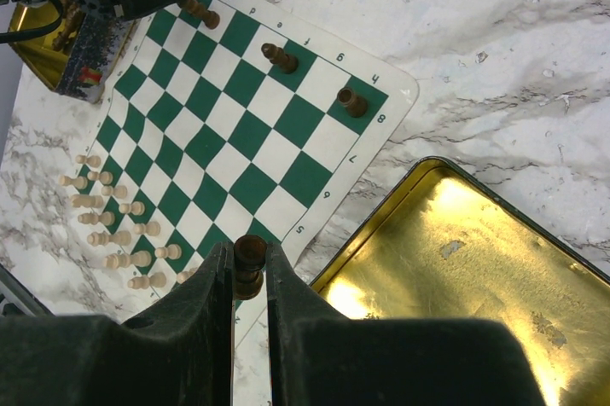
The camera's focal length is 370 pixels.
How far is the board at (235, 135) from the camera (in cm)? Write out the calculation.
Actual size ≈ 29.0 cm
Opposite edges: (158, 270), (301, 21)
Size in pixels = sqrt((301 - 158)^2 + (270 - 21)^2) = 287 px
Depth = focal length * actual size / size in pixels = 370 * 29.0 / 287 = 37.4 cm
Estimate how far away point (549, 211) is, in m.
0.232
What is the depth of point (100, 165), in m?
0.472
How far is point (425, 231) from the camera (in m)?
0.266
